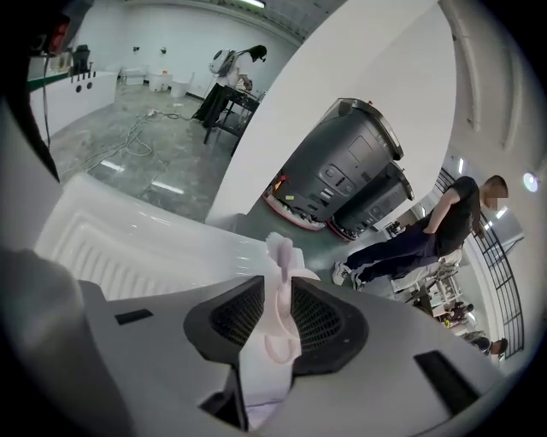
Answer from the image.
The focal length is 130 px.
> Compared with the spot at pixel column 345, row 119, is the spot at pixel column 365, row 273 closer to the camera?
nope
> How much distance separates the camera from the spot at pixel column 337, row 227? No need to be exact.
roughly 144cm
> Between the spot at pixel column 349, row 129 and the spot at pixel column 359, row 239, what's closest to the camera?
the spot at pixel column 349, row 129
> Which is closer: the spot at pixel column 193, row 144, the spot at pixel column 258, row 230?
the spot at pixel column 258, row 230
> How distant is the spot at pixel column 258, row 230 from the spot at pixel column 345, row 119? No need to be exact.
roughly 94cm
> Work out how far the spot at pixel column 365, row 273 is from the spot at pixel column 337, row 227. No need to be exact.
roughly 60cm
